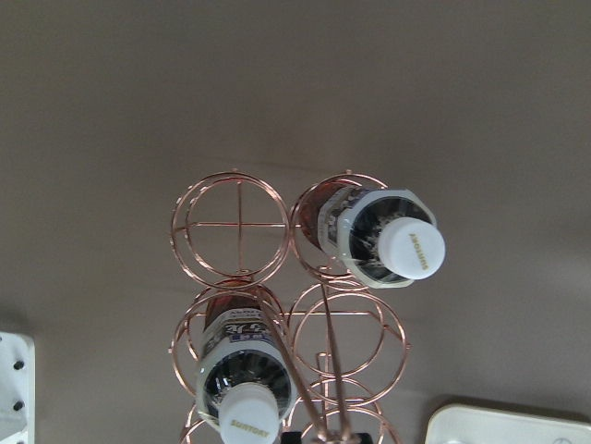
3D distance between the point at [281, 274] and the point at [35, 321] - 30 centimeters
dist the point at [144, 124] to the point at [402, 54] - 30 centimeters
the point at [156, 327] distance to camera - 51 centimeters
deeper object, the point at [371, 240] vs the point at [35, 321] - the point at [35, 321]
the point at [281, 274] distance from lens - 50 centimeters
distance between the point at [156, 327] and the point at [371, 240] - 35 centimeters
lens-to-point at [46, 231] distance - 49 centimeters
